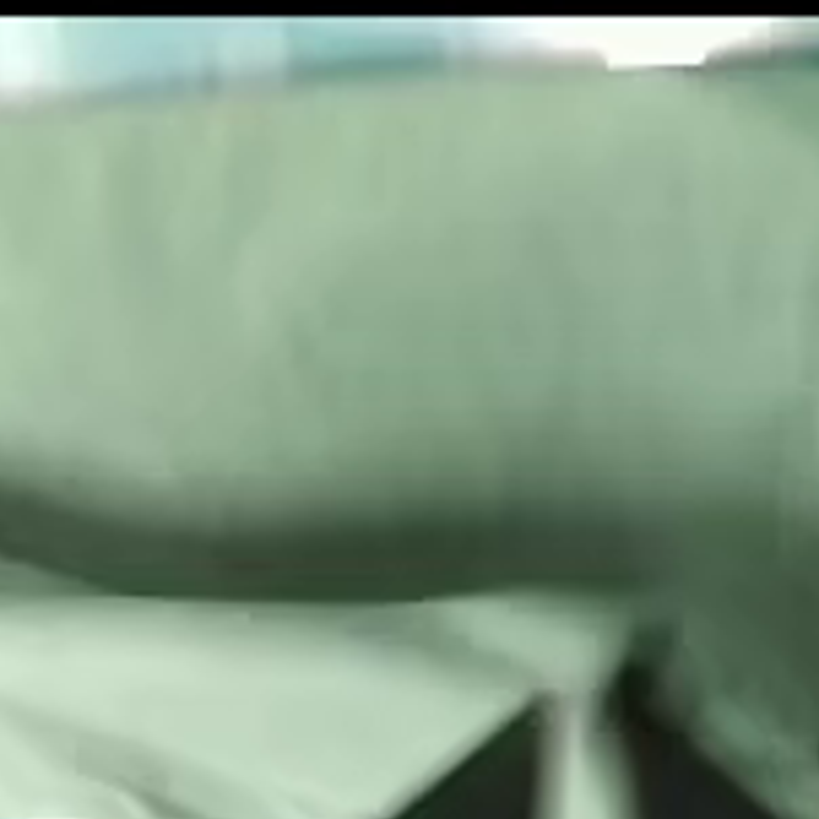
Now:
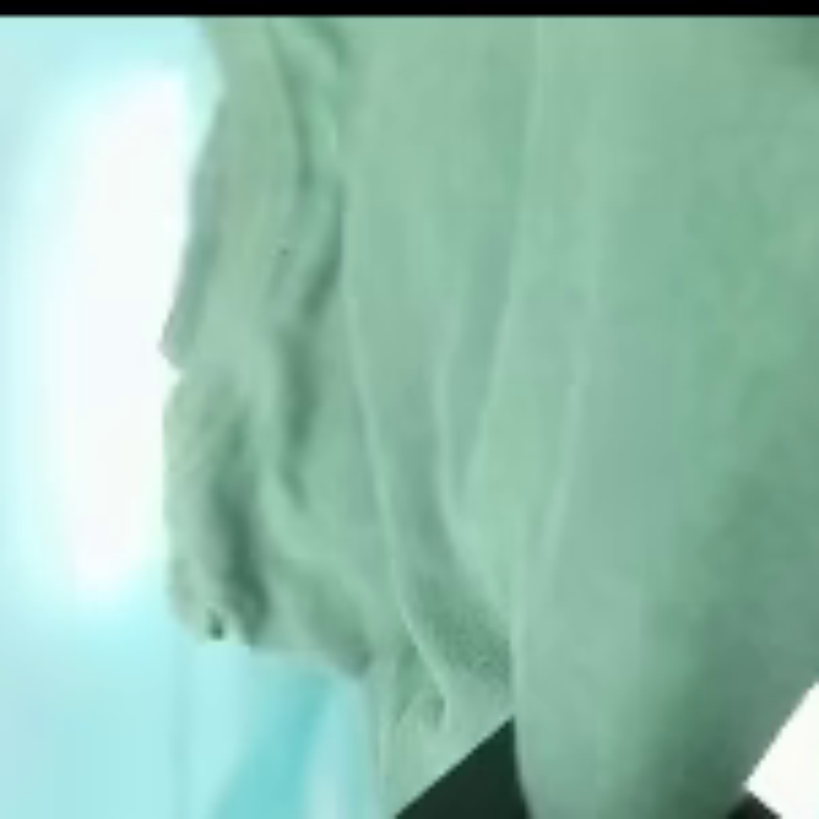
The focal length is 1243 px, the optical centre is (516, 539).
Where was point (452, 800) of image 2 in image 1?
on the gripper
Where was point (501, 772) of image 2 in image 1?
on the gripper
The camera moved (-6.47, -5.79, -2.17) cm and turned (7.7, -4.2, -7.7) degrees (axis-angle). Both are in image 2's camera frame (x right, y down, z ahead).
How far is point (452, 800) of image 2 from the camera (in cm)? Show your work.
Same point in image 1: it moves with the camera, so can't triangulate
Depth ≈ 12.9 cm
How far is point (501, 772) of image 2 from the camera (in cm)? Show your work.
Same point in image 1: it moves with the camera, so can't triangulate
Depth ≈ 13.8 cm
